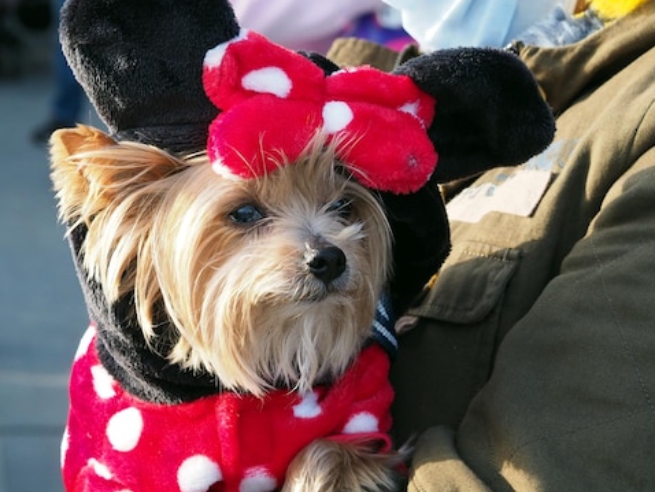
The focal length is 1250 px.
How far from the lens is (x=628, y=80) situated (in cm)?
175

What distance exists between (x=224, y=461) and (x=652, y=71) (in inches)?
31.6

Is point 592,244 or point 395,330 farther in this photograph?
point 395,330

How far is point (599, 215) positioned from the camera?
64.0 inches

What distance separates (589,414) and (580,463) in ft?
0.20

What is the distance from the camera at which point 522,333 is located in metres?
1.60

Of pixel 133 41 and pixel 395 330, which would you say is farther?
pixel 395 330

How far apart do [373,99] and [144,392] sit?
1.73ft

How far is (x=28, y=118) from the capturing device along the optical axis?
950cm

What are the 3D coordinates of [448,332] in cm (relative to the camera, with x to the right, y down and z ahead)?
(18, 13, 182)

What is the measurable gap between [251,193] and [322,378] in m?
0.32

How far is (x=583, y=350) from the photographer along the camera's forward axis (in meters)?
1.51

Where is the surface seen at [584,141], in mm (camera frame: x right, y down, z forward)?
(357, -145, 1737)

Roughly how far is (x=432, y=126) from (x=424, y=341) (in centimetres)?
34

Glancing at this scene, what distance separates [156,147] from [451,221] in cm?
54

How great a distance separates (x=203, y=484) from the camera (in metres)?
1.77

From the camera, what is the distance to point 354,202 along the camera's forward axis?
6.05 ft

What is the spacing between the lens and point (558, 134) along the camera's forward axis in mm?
1858

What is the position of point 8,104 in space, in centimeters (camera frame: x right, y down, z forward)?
(-253, -112, 986)

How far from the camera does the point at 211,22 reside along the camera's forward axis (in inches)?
63.5
